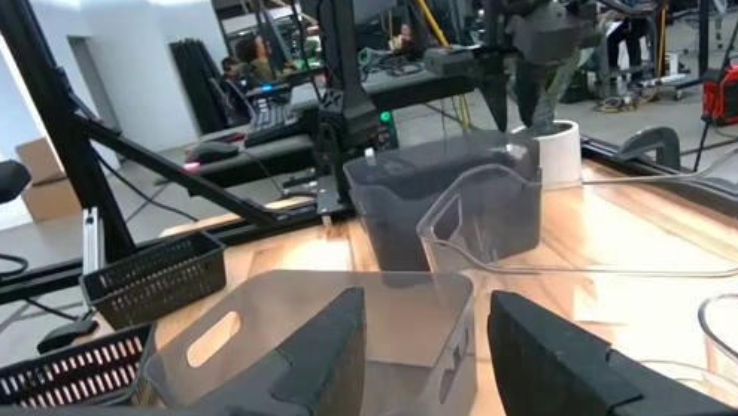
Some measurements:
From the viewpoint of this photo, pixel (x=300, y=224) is 29.9 in away.
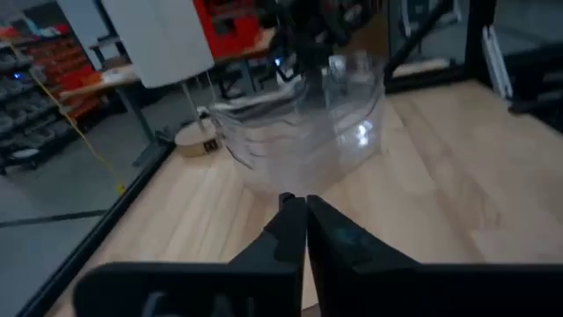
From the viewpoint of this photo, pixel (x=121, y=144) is 126.9 in away.
